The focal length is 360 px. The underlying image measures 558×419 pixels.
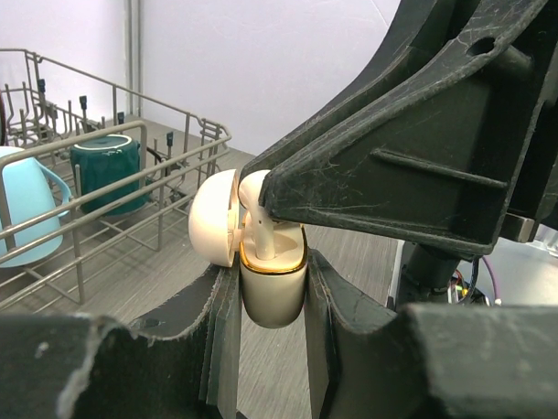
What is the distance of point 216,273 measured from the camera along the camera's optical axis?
0.110 metres

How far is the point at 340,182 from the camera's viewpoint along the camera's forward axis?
104mm

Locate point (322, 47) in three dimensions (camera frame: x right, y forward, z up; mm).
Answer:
(88, 721, 327)

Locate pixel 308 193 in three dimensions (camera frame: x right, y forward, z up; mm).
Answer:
(8, 100, 4)

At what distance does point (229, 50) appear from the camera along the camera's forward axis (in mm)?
796

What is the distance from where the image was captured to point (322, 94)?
2.477 feet

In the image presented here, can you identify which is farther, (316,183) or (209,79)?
(209,79)

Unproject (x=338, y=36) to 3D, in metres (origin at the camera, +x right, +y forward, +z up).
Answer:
(0.116, 0.702, 0.340)

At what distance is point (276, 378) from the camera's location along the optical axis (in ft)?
1.171

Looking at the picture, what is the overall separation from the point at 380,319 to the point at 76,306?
402 millimetres

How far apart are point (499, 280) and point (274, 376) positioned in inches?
17.21

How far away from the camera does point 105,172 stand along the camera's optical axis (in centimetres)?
44.0

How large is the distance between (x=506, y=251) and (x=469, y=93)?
68.6cm

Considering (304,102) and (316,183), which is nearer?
(316,183)

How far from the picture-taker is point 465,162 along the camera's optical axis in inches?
4.70

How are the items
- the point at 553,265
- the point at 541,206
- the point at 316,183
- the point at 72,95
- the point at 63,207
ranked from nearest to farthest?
the point at 316,183 → the point at 541,206 → the point at 63,207 → the point at 553,265 → the point at 72,95

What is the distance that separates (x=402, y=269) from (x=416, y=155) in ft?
1.517

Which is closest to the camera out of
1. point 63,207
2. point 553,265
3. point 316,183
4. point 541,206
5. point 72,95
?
point 316,183

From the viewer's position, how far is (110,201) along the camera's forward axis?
1.489 feet

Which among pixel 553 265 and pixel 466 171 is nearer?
pixel 466 171

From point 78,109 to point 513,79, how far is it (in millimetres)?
878

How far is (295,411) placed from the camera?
0.331 metres

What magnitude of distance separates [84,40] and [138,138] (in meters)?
0.227
